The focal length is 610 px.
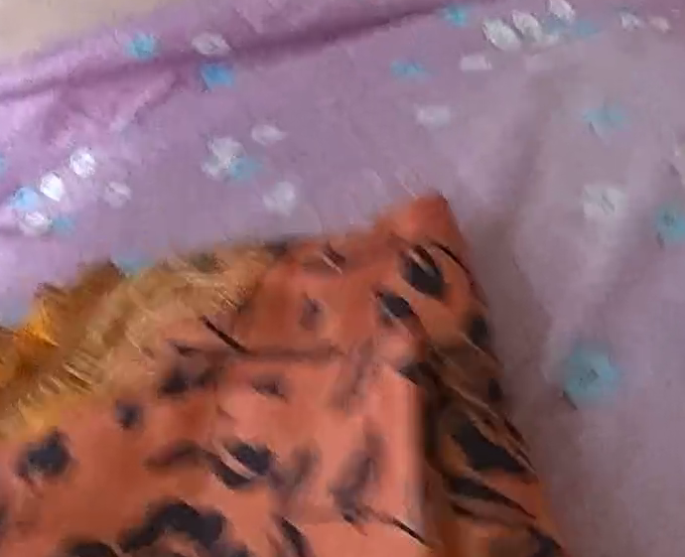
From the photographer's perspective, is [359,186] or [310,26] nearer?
[359,186]

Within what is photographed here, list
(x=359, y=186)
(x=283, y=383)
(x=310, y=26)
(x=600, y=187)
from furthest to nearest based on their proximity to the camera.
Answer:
1. (x=310, y=26)
2. (x=359, y=186)
3. (x=600, y=187)
4. (x=283, y=383)

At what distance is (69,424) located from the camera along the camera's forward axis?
0.579 feet

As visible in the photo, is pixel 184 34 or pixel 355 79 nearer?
pixel 355 79

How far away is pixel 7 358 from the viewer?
24.9 cm

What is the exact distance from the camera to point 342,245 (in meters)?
0.209

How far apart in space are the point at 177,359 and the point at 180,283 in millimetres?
40

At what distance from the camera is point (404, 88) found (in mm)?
342

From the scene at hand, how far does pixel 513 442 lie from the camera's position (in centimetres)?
13.6

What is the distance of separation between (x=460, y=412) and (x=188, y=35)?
1.245 feet

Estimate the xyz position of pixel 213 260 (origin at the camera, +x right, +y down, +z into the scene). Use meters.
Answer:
(-0.047, -0.008, 0.223)

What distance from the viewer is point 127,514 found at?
0.483 ft

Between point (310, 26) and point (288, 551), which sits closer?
point (288, 551)

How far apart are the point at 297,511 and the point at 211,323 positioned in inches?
3.15

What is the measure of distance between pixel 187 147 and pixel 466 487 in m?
0.308

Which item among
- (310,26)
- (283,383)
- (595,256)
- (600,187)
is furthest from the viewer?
(310,26)

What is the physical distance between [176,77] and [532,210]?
1.041 feet

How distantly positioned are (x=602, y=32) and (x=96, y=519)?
1.237 ft

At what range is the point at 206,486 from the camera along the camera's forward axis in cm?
15.0

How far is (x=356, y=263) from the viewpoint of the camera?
0.645 ft

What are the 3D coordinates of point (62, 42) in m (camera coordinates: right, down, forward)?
(-0.211, -0.198, 0.417)

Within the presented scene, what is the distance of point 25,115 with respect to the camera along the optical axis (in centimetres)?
43.7

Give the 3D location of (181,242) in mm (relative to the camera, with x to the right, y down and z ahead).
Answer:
(-77, -20, 290)
